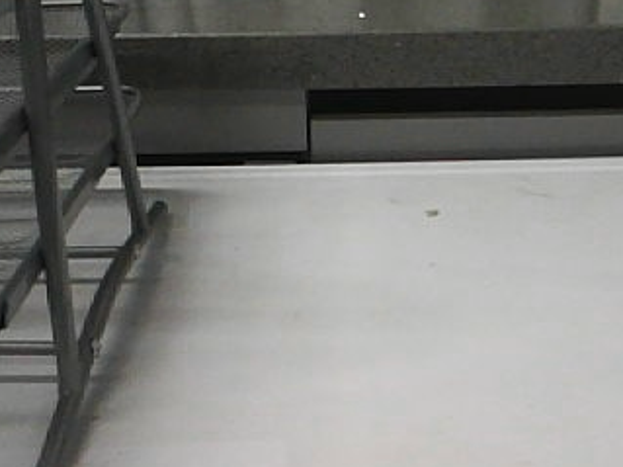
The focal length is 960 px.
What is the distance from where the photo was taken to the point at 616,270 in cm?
53.6

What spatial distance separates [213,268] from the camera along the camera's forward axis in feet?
1.822

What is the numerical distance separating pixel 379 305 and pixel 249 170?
0.210 m

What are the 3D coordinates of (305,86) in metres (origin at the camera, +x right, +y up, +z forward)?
(-0.004, 0.100, 0.666)

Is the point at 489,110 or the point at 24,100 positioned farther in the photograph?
the point at 489,110

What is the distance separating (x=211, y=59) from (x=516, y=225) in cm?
23.3

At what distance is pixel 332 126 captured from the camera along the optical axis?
0.686m

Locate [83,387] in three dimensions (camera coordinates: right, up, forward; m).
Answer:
(-0.102, -0.069, 0.428)

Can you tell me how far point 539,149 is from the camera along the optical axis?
0.686 metres

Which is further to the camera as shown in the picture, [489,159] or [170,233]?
[489,159]

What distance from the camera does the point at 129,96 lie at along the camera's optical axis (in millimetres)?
612

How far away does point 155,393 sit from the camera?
0.442 m

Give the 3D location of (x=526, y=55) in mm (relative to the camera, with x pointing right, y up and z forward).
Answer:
(143, 118, 647)

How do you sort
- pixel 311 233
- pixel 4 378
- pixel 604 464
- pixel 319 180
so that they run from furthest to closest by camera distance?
pixel 319 180, pixel 311 233, pixel 4 378, pixel 604 464

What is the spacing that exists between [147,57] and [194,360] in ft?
0.885

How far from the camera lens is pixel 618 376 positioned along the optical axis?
1.445ft

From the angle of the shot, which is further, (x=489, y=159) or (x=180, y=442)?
(x=489, y=159)

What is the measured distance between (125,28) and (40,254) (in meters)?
0.313

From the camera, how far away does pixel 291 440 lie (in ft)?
1.335

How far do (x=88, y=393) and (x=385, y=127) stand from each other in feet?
1.054

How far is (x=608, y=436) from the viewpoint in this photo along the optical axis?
1.312 ft

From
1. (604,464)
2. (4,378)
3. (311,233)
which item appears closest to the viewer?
(604,464)

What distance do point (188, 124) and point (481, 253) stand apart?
239 mm
